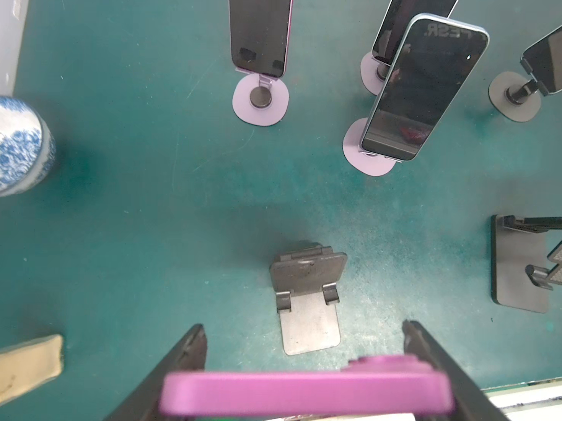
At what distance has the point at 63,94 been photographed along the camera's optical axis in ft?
1.274

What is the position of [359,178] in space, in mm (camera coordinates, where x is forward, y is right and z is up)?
(357, 112, 44)

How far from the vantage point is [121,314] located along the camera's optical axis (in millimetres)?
332

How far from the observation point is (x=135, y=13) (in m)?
0.413

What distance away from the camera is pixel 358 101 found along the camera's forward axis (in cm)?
37.9

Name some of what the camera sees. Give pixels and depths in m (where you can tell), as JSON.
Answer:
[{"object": "green mat", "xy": [175, 212], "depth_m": 0.353}, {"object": "small black folding stand", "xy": [309, 291]}, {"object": "slim magenta phone", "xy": [303, 395]}]

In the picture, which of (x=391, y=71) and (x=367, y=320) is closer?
(x=391, y=71)

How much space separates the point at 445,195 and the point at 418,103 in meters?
0.159

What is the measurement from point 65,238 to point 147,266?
0.363 feet

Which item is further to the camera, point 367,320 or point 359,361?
point 367,320

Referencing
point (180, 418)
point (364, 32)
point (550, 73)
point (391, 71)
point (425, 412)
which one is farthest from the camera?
point (364, 32)

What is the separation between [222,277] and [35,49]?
43.2cm

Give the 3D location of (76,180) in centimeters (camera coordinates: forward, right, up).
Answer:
(36.3, -27.0, 3.8)

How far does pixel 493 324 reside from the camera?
0.317 meters

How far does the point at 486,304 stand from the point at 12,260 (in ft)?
1.968

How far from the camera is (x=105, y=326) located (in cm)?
33.0

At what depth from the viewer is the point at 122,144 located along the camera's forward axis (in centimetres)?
37.2

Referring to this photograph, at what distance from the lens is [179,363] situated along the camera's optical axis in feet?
0.266
